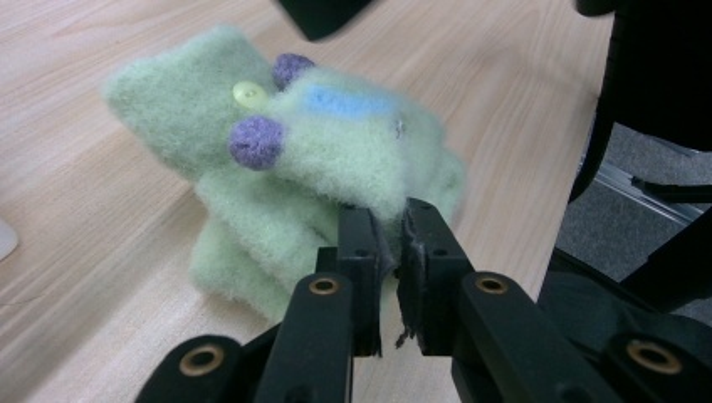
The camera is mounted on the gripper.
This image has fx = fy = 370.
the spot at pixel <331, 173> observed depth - 8.8 cm
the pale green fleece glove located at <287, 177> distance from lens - 8.8 cm
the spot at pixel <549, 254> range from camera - 16.4 cm
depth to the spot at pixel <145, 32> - 19.4 cm
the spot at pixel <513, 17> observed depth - 26.8 cm
